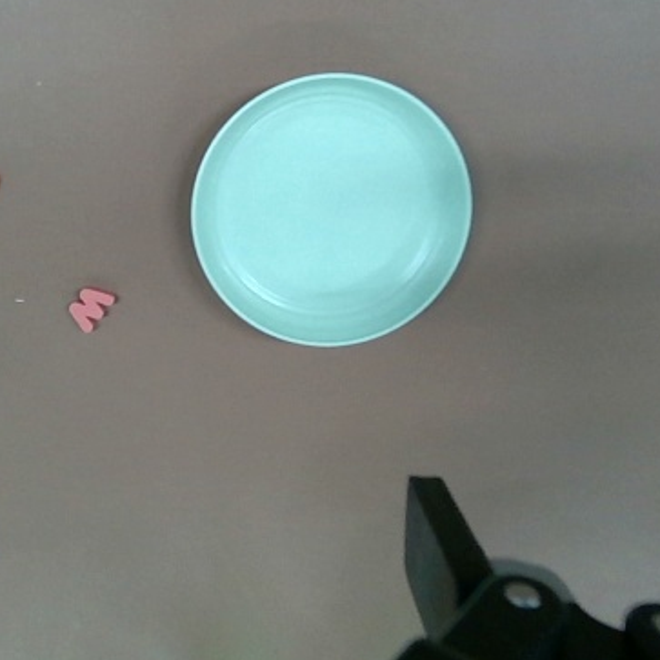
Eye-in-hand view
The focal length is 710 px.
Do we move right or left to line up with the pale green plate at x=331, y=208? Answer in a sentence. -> It's right for the pale green plate at x=331, y=208.
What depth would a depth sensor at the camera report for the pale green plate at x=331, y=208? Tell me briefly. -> Depth: 20.4 inches.
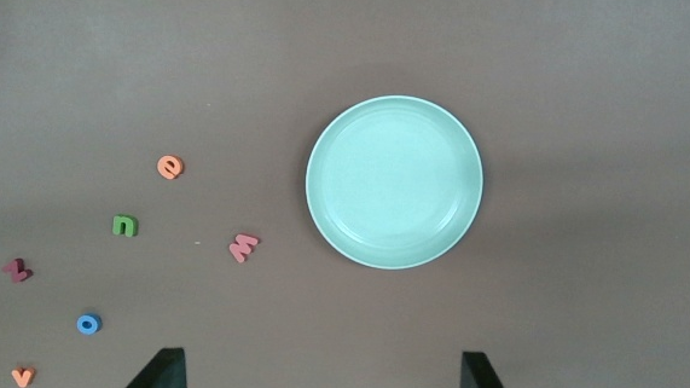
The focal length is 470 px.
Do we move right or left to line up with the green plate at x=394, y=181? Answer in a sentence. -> It's right for the green plate at x=394, y=181.
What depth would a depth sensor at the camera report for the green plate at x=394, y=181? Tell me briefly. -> Depth: 21.4 inches.
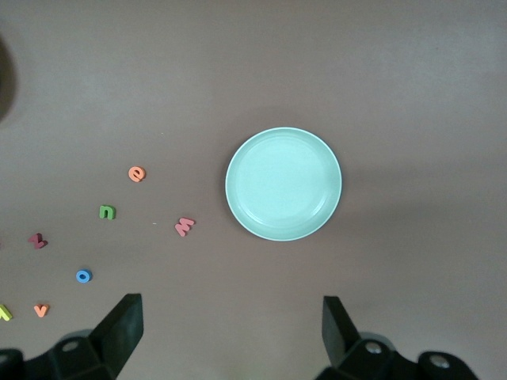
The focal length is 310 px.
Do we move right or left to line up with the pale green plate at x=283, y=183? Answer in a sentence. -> It's right for the pale green plate at x=283, y=183.
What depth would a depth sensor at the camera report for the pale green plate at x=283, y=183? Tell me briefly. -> Depth: 21.3 inches.
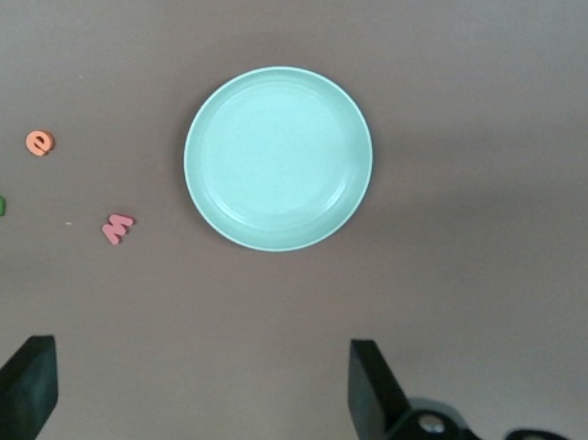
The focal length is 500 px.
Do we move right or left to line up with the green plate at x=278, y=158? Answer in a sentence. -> It's right for the green plate at x=278, y=158.
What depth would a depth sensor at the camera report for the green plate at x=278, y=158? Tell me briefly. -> Depth: 21.4 inches.
